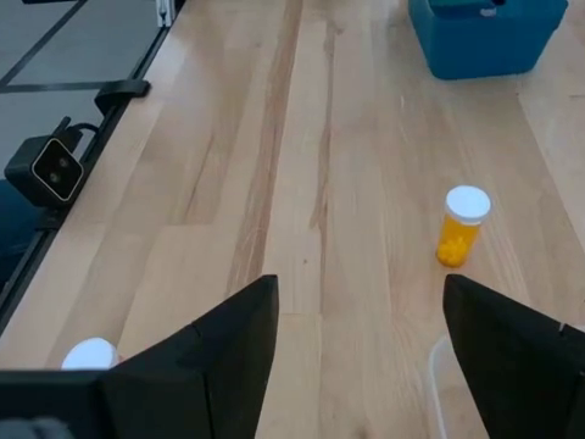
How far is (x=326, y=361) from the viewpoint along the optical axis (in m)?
0.25

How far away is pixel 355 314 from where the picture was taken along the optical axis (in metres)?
0.26

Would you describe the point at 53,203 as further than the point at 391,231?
Yes

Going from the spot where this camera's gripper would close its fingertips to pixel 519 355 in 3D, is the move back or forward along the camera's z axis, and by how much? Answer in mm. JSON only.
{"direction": "back", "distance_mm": 40}

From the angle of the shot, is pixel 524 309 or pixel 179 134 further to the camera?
pixel 179 134

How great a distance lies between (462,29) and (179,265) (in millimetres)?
330

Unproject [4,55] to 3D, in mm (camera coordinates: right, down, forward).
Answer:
(-1728, -987, 2499)

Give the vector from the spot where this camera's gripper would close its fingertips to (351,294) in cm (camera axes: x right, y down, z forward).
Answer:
(2.3, 3.3, 16.5)

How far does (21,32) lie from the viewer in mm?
2682

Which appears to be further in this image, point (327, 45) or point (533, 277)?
point (327, 45)

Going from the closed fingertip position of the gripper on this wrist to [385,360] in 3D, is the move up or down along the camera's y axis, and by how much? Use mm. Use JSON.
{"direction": "down", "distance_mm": 69}

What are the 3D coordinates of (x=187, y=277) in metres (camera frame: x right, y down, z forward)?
(-0.078, 0.043, 0.302)

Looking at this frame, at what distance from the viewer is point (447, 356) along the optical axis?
237mm

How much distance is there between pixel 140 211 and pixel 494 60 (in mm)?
370

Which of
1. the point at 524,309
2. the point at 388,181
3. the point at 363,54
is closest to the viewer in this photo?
the point at 524,309

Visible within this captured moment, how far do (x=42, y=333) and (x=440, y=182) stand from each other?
32.2 cm

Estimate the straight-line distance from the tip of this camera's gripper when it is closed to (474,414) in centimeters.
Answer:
16.4

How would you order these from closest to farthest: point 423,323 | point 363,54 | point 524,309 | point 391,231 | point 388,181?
point 524,309, point 423,323, point 391,231, point 388,181, point 363,54

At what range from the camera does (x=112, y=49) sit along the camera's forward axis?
2.37 meters

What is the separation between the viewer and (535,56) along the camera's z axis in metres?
0.38

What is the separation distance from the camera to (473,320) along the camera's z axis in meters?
0.09

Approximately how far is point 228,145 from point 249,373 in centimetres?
33.1

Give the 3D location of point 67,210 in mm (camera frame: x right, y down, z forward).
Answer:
(-198, -8, 363)

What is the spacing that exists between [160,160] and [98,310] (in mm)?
155

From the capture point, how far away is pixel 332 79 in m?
0.43

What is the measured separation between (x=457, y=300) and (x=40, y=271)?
1.095ft

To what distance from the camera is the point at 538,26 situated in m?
0.35
